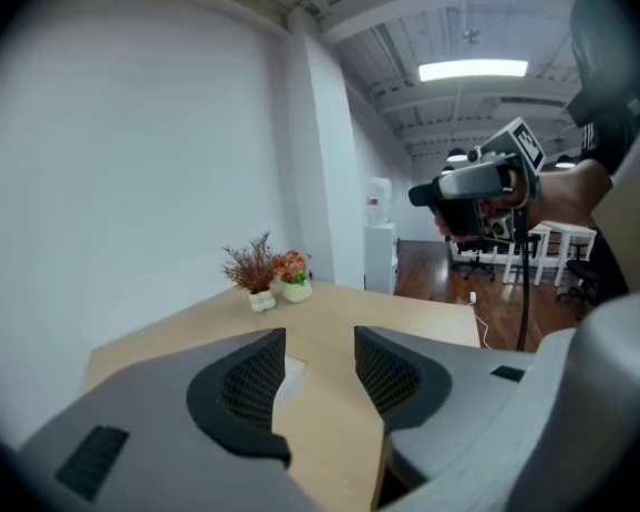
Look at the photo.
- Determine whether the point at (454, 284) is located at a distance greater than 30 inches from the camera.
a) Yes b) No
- a
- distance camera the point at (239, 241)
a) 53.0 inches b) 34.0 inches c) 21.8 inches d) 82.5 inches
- b
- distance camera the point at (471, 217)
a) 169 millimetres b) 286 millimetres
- a
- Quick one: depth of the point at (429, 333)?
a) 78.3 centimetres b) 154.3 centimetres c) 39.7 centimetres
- c
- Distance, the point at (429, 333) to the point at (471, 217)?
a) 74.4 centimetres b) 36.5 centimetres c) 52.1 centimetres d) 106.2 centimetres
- b
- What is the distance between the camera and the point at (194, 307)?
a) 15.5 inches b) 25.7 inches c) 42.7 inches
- b
